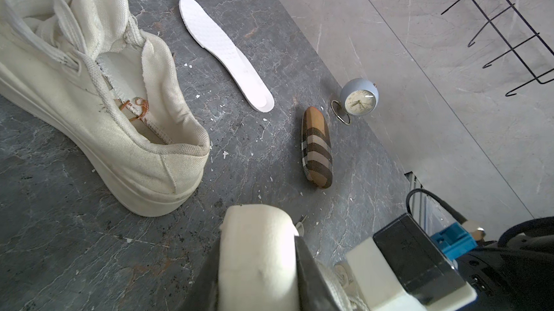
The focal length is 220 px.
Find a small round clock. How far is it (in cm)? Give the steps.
Location: (357, 101)
Opposite edges: (346, 84), (364, 114)
Apparent span = sqrt((364 - 346)^2 + (114 - 84)^2) = 35 px
True span: about 8.6 cm
Distance = focal length * true span / apparent span = 220 * 8.6 / 35 = 54.1 cm
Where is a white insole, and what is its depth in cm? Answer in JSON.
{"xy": [210, 36], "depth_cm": 39.0}
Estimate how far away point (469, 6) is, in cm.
50.3
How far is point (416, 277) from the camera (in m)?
0.105
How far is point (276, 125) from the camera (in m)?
0.394
